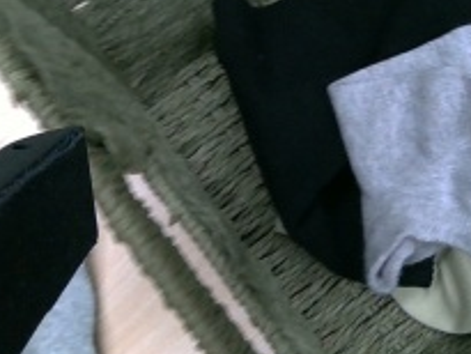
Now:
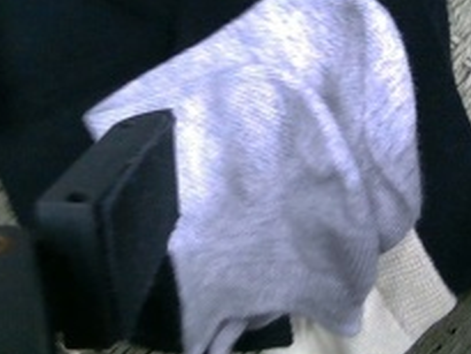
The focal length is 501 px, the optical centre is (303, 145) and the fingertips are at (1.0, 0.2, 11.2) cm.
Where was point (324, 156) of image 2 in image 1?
out of view
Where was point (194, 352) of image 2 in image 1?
[377, 261]
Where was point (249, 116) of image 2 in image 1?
[444, 99]
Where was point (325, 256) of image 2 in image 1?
out of view
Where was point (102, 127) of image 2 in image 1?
[339, 96]
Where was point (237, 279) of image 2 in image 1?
[415, 213]
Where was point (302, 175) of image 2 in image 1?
[470, 147]
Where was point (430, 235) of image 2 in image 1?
out of view
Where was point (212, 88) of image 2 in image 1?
[417, 80]
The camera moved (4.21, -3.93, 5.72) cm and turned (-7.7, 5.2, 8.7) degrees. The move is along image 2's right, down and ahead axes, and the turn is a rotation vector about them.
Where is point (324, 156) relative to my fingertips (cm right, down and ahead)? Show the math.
In image 1: out of view, so can't triangulate
Estimated depth ≈ 12.1 cm
Right of the camera = (x − centre x) × depth / focal length = (324 − 303) × 12.1 / 501 = 0.5 cm
Down from the camera = (y − centre y) × depth / focal length = (156 − 145) × 12.1 / 501 = 0.3 cm
Offset = (right, down, depth) − fingertips = (0.5, 0.3, 12.1) − (1.0, 0.2, 11.2) = (-0.5, 0.1, 0.9) cm
Is that point where the fingertips would close? maybe
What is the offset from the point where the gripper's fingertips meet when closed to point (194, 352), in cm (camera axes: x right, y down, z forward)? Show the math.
In image 1: (377, 261)
Lens distortion: small
Corrected for the turn = (377, 261) rotated by (7.7, -5.2, -8.7) degrees = (341, 183)
Shift in y = 183 − 352 = -169 px
Pixels from centre = 183 − 145 = 38 px
Depth = (focal length × move down − pixels from centre × move ahead) / shift = (501 × (-3.93) − 38 × 5.72) / (-169) = (-1968.93 − 217.36) / (-169) = -2186.29 / (-169) = 12.9 cm
Right of the camera = (x − centre x) × depth / focal length = (194 − 303) × 12.9 / 501 = -2.8 cm
Down from the camera = (y − centre y) × depth / focal length = (352 − 145) × 12.9 / 501 = 5.3 cm
Offset = (right, down, depth) − fingertips = (-2.8, 5.3, 12.9) − (1.0, 0.2, 11.2) = (-3.8, 5.1, 1.7) cm
Is that point where the fingertips would close? no
